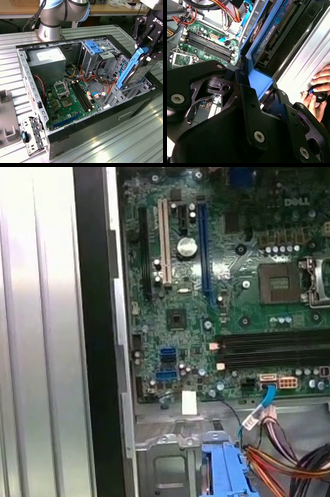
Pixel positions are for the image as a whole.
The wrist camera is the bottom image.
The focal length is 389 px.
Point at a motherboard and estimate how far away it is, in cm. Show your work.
Position in the image: (258, 275)
Endpoints: (239, 177), (249, 398)
Size in pixels = √((249 - 239)² + (398 - 177)²) = 221 px
True size ≈ 22.9 cm
Distance from the camera = focal length · true size / size in pixels = 389 · 22.9 / 221 = 40.3 cm
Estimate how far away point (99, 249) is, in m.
0.250
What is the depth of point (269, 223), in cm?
40.1
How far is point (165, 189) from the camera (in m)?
0.400
